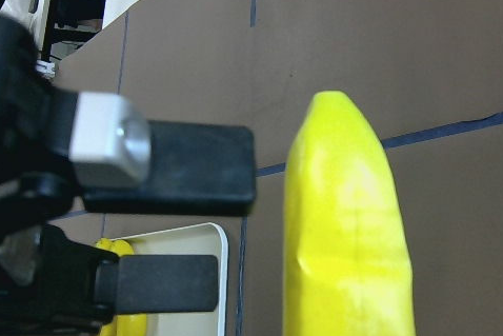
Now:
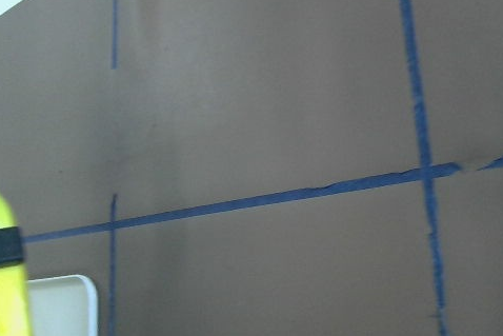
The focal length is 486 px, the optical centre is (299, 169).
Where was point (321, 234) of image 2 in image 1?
[479, 169]
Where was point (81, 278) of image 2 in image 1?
[214, 226]
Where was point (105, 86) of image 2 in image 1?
[243, 44]
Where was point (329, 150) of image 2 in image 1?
[491, 78]
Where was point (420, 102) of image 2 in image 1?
out of view
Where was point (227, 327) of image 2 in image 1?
hidden
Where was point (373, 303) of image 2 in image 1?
out of view
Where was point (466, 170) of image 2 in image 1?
out of view
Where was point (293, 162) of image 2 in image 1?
[445, 96]
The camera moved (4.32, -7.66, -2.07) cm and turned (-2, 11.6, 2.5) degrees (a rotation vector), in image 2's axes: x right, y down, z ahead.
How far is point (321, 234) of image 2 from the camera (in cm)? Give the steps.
Match in image 1: (479, 169)
Lens distortion: small
Corrected for the turn = (479, 169) rotated by (2, -11.6, -2.5) degrees = (373, 147)
Parallax in y = 147 - 234 = -87 px
Pixels from centre = 147 - 169 = -22 px
Depth = (focal length * move down - pixels from centre * move ahead) / parallax = (486 * (-7.66) - (-22) * (-2.07)) / (-87) = (-3722.76 - 45.54) / (-87) = -3768.3 / (-87) = 43.3 cm
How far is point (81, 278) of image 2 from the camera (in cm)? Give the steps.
Match in image 1: (214, 226)
Lens distortion: small
Corrected for the turn = (214, 226) rotated by (2, -11.6, -2.5) degrees = (110, 218)
Parallax in y = 218 - 278 = -60 px
Pixels from centre = 218 - 169 = 49 px
Depth = (focal length * move down - pixels from centre * move ahead) / parallax = (486 * (-7.66) - 49 * (-2.07)) / (-60) = (-3722.76 - (-101.43)) / (-60) = -3621.33 / (-60) = 60.4 cm
